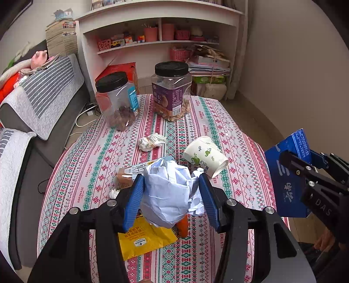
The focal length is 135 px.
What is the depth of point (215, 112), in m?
0.45
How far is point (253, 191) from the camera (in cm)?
25.3
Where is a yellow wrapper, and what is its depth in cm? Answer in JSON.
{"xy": [144, 239], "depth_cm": 19.3}
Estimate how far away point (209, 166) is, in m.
0.26
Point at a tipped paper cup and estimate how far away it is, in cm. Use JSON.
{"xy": [205, 155], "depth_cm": 26.9}
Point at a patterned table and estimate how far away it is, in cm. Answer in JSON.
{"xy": [228, 121], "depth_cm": 40.0}
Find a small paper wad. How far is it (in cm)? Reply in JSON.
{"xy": [151, 141], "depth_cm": 32.4}
